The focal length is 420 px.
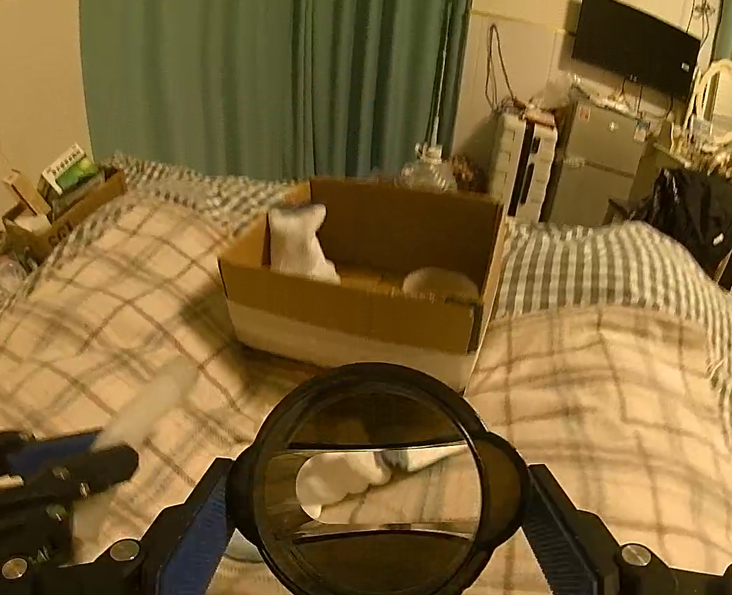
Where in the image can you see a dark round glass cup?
[374, 435]

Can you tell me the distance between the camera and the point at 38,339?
0.295 metres

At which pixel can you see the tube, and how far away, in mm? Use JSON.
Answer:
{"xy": [145, 403], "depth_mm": 189}

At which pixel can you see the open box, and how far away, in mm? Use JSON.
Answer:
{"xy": [362, 311], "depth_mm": 306}

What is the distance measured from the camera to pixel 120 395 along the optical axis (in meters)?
0.263

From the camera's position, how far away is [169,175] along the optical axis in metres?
0.737

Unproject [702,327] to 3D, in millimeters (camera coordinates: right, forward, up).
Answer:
(341, 331, -18)

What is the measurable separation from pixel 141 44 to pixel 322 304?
118.2cm

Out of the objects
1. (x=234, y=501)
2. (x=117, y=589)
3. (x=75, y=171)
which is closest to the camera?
(x=117, y=589)

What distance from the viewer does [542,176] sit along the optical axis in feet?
5.900

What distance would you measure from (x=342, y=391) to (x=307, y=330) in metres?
0.244

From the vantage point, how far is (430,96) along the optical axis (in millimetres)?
2155

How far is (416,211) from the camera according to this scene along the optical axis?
444 millimetres

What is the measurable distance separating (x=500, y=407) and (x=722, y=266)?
146.0cm

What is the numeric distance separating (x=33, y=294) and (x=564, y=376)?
0.510m

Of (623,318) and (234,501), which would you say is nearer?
(234,501)

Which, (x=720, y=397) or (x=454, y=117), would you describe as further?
(x=454, y=117)

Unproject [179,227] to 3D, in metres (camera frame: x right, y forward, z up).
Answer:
(-0.211, 0.446, 0.084)

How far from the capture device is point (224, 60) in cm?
144.4

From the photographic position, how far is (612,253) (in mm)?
433
